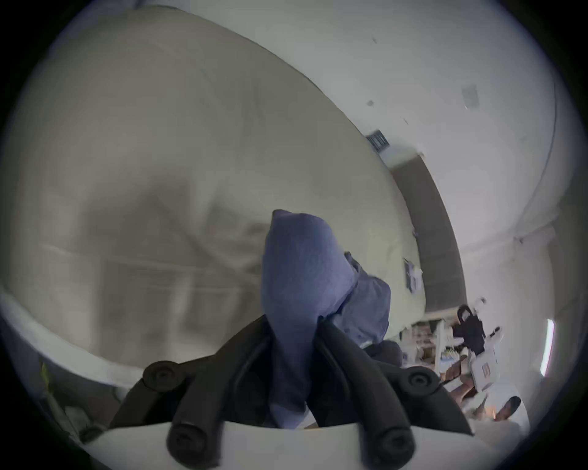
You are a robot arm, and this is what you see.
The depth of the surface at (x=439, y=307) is 71.3 cm.
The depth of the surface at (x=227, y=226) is 20.2 cm.
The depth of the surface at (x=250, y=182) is 24.3 cm.
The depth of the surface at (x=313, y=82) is 73.5 cm.
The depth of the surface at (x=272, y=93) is 37.0 cm.
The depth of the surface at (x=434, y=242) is 84.6 cm.
